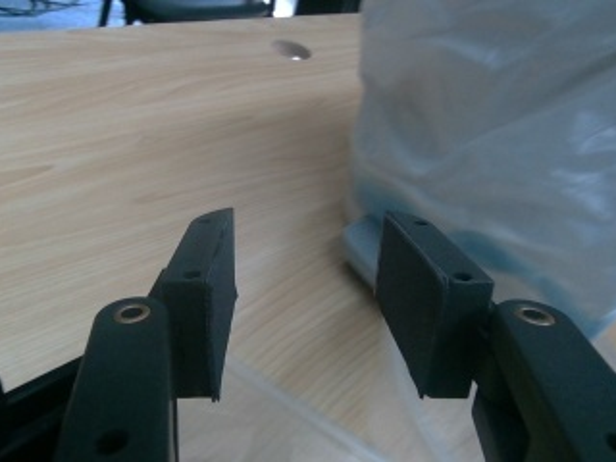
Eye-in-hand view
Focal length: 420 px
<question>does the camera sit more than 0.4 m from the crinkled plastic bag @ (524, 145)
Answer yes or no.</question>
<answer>no</answer>
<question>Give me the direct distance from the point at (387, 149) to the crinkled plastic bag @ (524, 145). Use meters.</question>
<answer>roughly 0.075 m</answer>
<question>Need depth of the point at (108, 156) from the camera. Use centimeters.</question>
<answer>roughly 29.3 cm</answer>
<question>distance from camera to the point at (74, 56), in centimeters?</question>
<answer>roughly 36.7 cm</answer>
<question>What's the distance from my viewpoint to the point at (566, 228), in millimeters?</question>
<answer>roughly 173 mm</answer>
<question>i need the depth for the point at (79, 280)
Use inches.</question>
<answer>roughly 8.7 in</answer>
